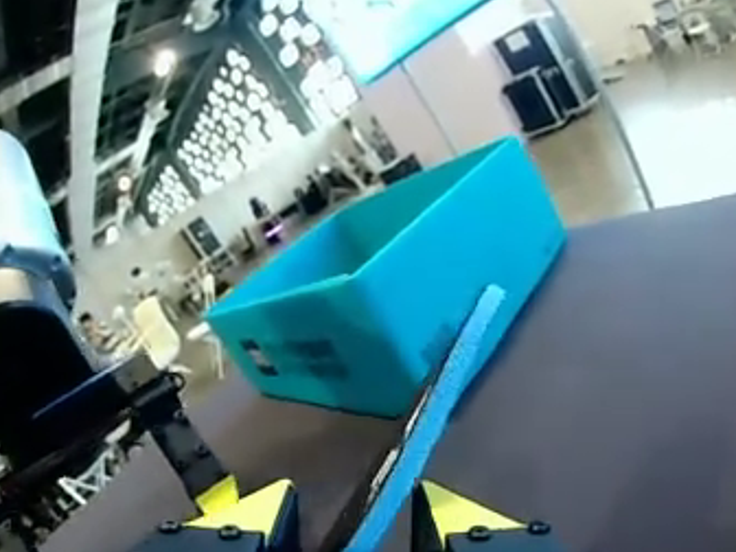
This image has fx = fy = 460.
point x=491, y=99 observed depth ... 500 cm
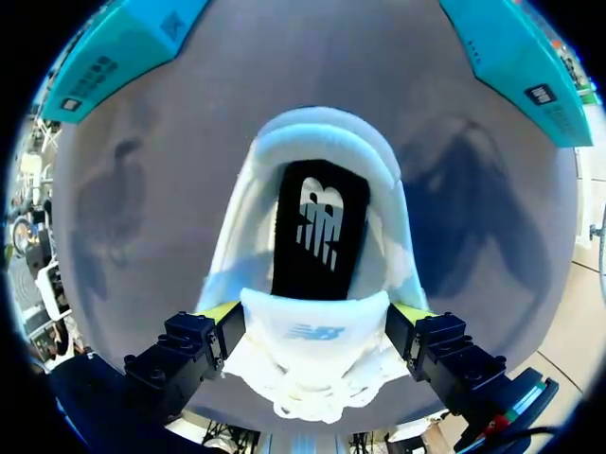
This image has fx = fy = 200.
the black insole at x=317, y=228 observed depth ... 13 cm
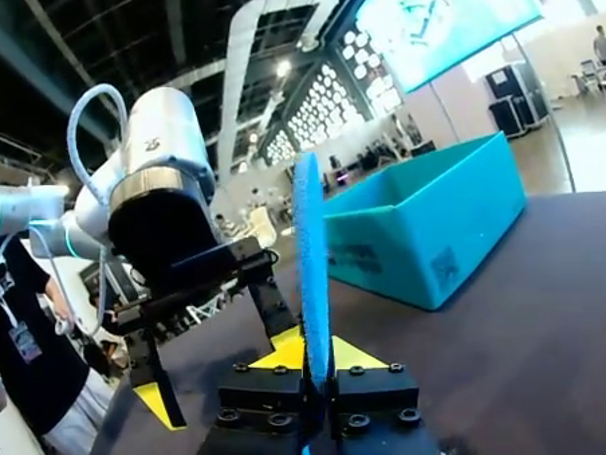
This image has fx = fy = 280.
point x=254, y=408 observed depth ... 7 cm
